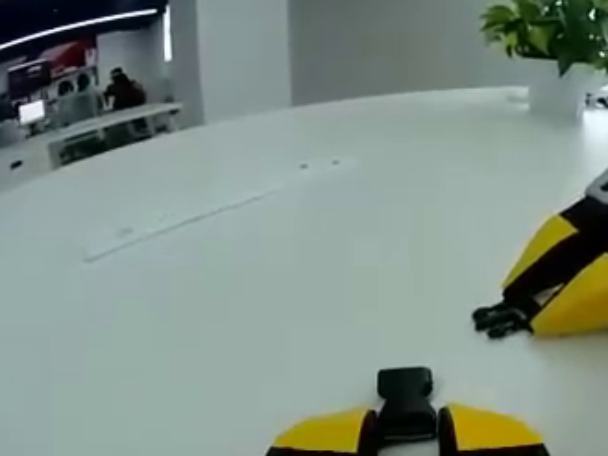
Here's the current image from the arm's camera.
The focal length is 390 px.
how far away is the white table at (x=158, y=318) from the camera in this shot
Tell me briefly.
Looks like 8 in.
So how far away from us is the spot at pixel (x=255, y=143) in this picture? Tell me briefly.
Close to 24 in.
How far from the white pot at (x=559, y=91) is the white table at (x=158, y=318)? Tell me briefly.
The distance is about 32 in.
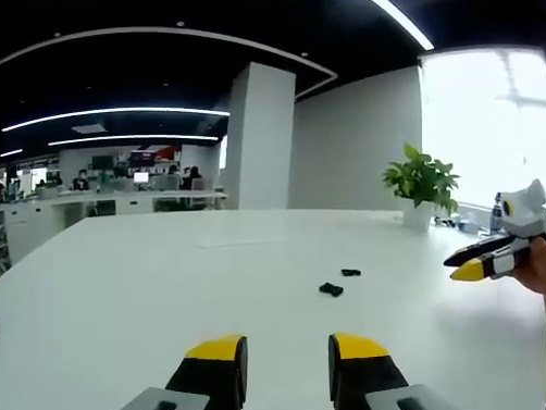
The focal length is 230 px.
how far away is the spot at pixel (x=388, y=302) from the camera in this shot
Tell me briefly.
Looks like 10 in.
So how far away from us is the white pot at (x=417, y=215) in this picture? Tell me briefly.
Close to 33 in.
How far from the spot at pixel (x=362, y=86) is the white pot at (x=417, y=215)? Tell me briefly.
The distance is about 104 in.
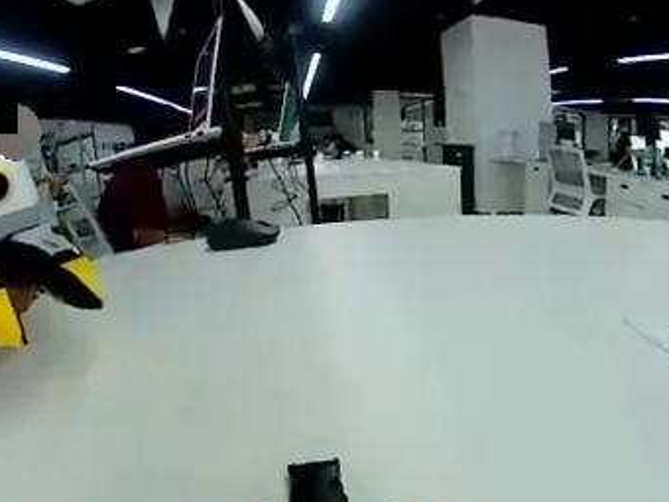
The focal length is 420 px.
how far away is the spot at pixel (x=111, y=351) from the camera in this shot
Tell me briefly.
Looks like 11 in.
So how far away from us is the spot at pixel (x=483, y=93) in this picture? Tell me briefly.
Close to 169 in.
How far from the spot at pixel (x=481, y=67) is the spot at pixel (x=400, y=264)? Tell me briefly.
The distance is about 184 in.
